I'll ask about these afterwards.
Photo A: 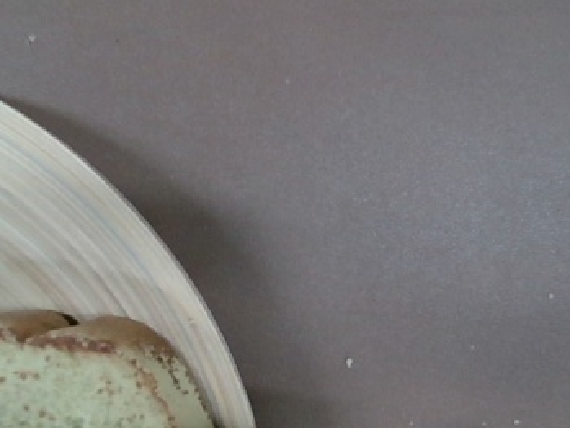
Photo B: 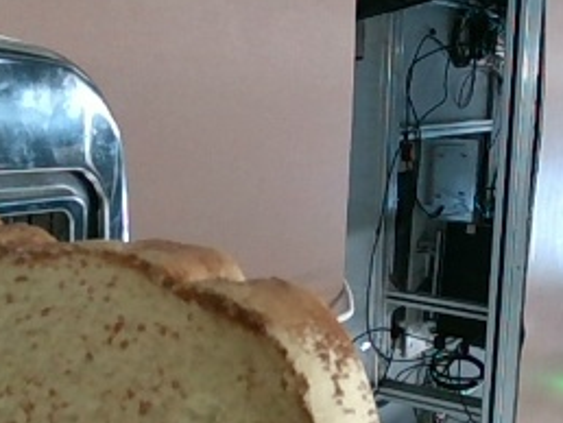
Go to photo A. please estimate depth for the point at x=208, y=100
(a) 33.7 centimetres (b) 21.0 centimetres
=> (b)
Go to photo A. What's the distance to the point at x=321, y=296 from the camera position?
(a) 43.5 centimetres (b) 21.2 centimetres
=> (b)
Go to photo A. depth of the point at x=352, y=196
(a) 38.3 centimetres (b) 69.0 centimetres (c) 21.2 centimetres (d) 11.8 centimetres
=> (c)
